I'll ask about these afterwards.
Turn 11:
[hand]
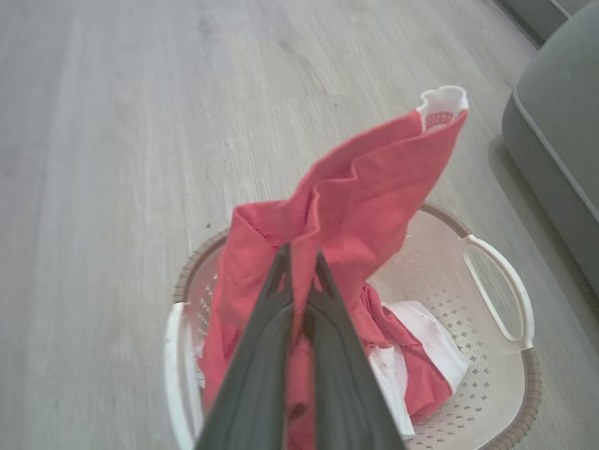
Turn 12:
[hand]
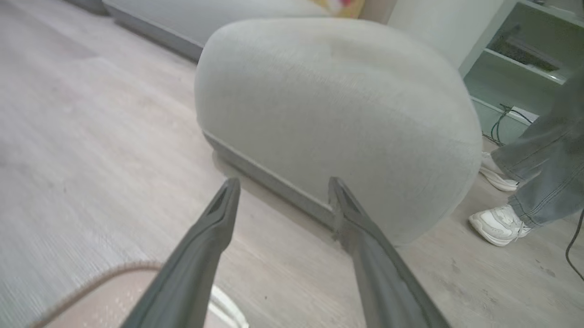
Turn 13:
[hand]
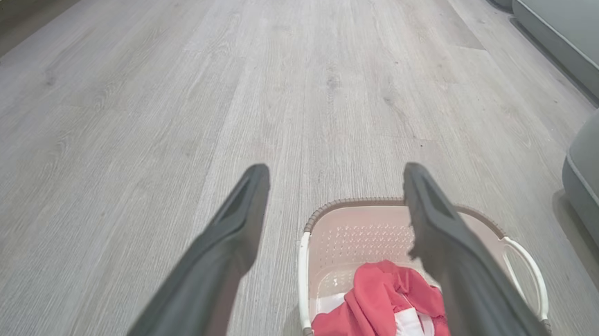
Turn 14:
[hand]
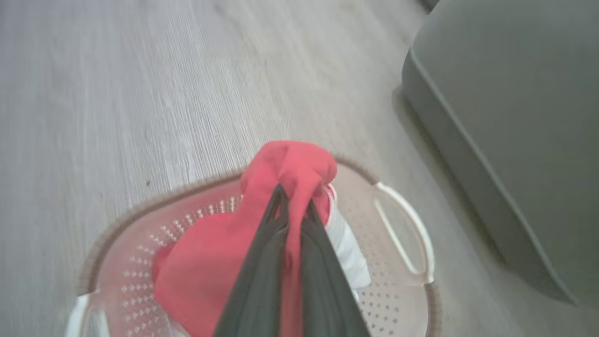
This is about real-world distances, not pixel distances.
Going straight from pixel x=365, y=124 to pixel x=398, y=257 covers 0.39 metres.
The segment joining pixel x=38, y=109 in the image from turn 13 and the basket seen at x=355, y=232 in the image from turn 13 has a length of 0.77 metres.
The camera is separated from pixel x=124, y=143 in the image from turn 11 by 0.48 metres.
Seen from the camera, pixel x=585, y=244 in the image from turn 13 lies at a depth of 0.64 metres.
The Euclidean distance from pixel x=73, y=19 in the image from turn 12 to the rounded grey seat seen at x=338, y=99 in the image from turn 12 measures 1.85 metres.
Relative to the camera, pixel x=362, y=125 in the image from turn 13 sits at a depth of 0.86 metres.
